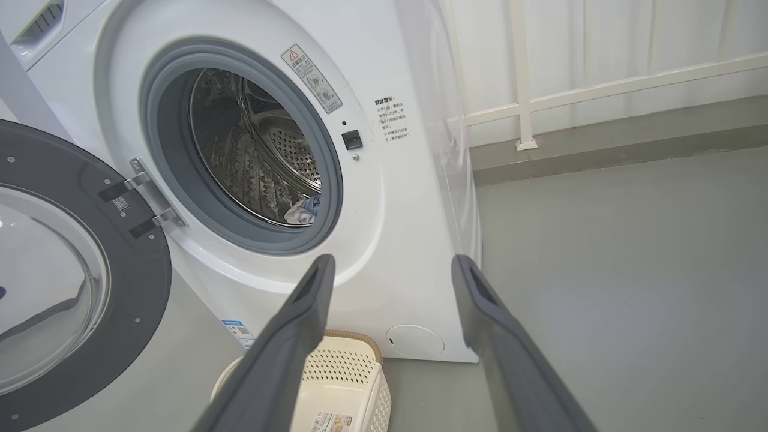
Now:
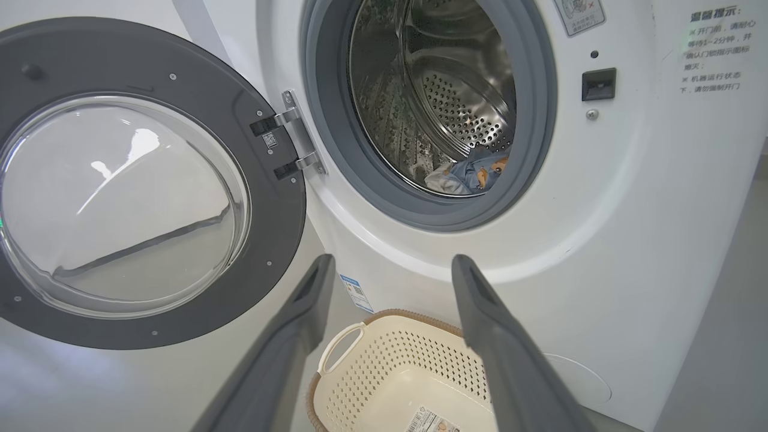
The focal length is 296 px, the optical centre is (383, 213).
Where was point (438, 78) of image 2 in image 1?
[283, 134]
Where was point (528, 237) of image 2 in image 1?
[352, 242]
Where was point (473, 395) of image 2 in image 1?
[358, 385]
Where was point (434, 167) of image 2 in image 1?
[293, 205]
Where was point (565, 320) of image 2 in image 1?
[392, 296]
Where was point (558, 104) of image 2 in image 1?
[337, 152]
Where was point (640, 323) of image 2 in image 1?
[429, 282]
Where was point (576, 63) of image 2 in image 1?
[337, 128]
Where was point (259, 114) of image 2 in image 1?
[107, 182]
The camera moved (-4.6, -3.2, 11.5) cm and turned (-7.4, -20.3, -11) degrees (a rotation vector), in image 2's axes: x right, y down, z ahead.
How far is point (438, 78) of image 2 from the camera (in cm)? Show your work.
In image 1: (283, 134)
Lens distortion: small
With the camera's turn undone = (283, 134) rotated by (7.4, 20.3, 11) degrees = (409, 88)
Parallax in x = 409 - 438 = -29 px
Pixels from centre = 409 - 383 = 26 px
Depth = (focal length * move right - pixels from centre * move ahead) / parallax = (296 * (-4.6) - 26 * 11.5) / (-29) = (-1361.6 - 299) / (-29) = -1660.6 / (-29) = 57.3 cm
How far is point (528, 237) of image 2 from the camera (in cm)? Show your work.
In image 1: (352, 242)
Lens distortion: small
With the camera's turn undone = (352, 242) rotated by (7.4, 20.3, 11) degrees = (457, 207)
Parallax in x = 457 - 528 = -71 px
Pixels from centre = 457 - 383 = 74 px
Depth = (focal length * move right - pixels from centre * move ahead) / parallax = (296 * (-4.6) - 74 * 11.5) / (-71) = (-1361.6 - 851) / (-71) = -2212.6 / (-71) = 31.2 cm
